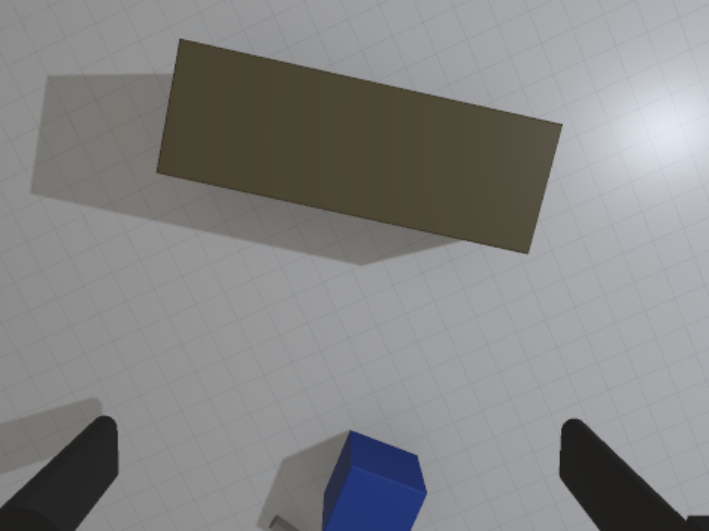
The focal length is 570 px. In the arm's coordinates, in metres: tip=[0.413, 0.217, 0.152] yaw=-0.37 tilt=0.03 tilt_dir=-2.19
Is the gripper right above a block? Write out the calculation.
Block: at (355, 146)
Spot straight below the gripper: (341, 302)
Gap right in the image ~ 0.006 m
Gap up in the image ~ 0.074 m
Image right, in the arm's axes = (cos(yaw), sin(yaw)) = (cos(-0.37), sin(-0.37)) = (0.932, -0.362)
Image up, in the arm's axes = (-sin(yaw), cos(yaw)) = (0.362, 0.932)
Move = gap right * image right + gap up * image up = 0.006 * (0.932, -0.362) + 0.074 * (0.362, 0.932) = (0.032, 0.067) m
Target = tip + move = (0.413, 0.217) + (0.032, 0.067) = (0.445, 0.284) m
Length of the move = sqrt(0.032**2 + 0.067**2) = 0.074 m
Lined up (within 0.02 m)? 0.074 >= 0.02, so no
